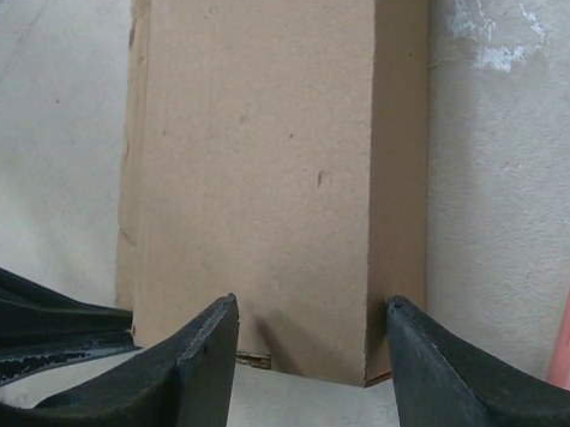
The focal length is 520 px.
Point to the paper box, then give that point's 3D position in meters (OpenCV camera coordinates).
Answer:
[281, 124], at (-0.001, -0.027, 0.159)

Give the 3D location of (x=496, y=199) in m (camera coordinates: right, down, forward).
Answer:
(0.071, -0.005, 0.171)

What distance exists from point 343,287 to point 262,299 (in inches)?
1.10

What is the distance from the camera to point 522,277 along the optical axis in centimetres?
16.5

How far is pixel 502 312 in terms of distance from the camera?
0.552ft

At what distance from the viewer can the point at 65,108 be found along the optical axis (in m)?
0.314

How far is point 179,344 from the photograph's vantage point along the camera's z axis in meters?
0.105

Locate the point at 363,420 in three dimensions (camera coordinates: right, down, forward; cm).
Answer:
(2.9, 7.7, 19.4)

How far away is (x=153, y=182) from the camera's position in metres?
0.190

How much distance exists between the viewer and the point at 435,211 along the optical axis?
183mm

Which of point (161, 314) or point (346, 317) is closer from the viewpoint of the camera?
point (346, 317)

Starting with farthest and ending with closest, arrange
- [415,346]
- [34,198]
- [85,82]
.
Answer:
[34,198], [85,82], [415,346]

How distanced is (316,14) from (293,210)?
5.9 centimetres

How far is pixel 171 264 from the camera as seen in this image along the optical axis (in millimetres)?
182

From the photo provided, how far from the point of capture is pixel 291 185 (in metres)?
0.155

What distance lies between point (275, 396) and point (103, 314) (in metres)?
0.076

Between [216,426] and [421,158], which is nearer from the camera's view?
[216,426]

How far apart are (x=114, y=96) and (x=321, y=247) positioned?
0.620ft
